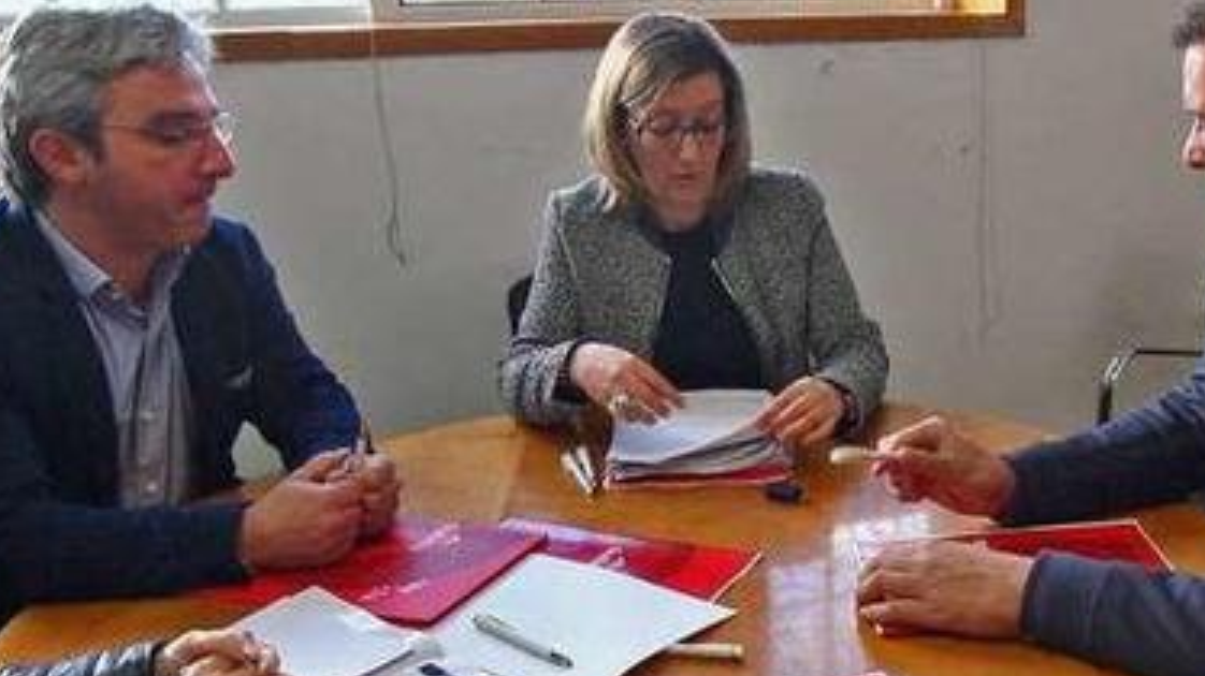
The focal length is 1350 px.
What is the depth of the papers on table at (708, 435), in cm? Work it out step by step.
Opposite edges: (605, 463), (790, 453)
Real size across the view ~ 22.5 cm
Size in pixels = sqrt((790 - 605)**2 + (463 - 453)**2) = 185 px
Depth = focal length * real size / size in pixels = 1350 * 22.5 / 185 = 164.2 cm
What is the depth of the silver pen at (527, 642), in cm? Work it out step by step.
Opposite edges: (472, 615), (575, 666)
Real size across the view ~ 10.0 cm
Size in pixels = sqrt((575 - 472)**2 + (666 - 615)**2) = 115 px
Depth = focal length * real size / size in pixels = 1350 * 10.0 / 115 = 117.4 cm
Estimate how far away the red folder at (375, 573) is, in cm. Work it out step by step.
Opposite edges: (241, 596), (540, 537)
Real size across the view ~ 30.6 cm
Size in pixels = sqrt((540 - 241)**2 + (596 - 537)**2) = 305 px
Depth = focal length * real size / size in pixels = 1350 * 30.6 / 305 = 135.4 cm
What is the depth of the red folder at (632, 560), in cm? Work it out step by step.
Opposite edges: (509, 526), (756, 561)
Real size across the view ~ 25.2 cm
Size in pixels = sqrt((756 - 509)**2 + (561 - 526)**2) = 249 px
Depth = focal length * real size / size in pixels = 1350 * 25.2 / 249 = 136.6 cm
